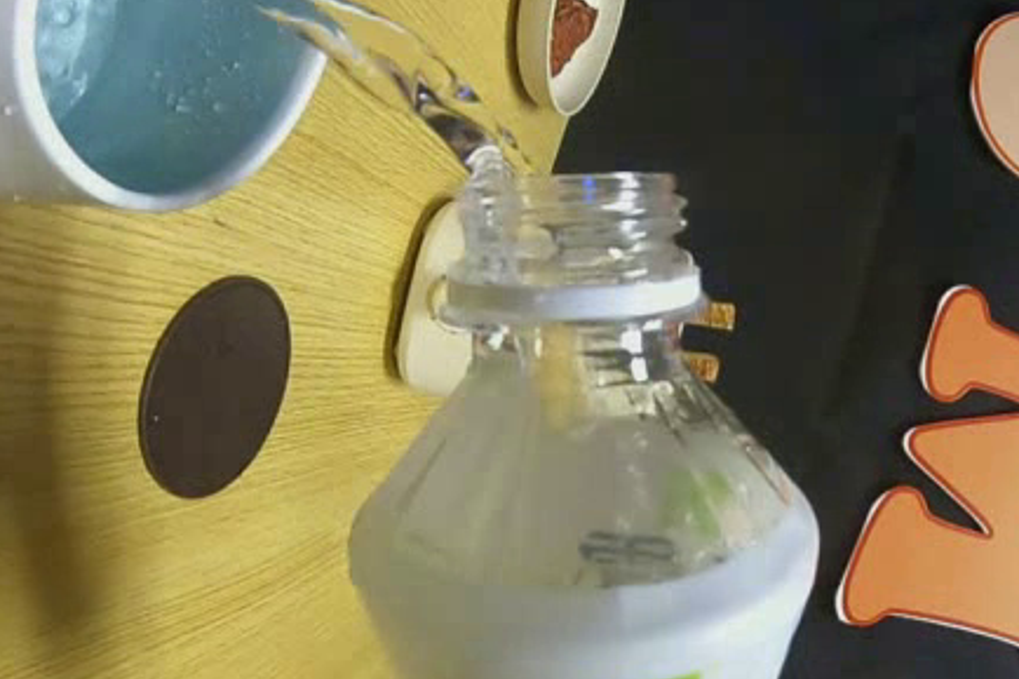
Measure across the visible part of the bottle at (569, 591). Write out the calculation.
Actual size ~ 5.2 cm
Opposite edges: (350, 535), (785, 646)
Apparent size = sqrt((785 - 350)**2 + (646 - 535)**2) = 449 px
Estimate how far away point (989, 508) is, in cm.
65.6
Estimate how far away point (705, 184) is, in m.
0.67
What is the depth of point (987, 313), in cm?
65.0
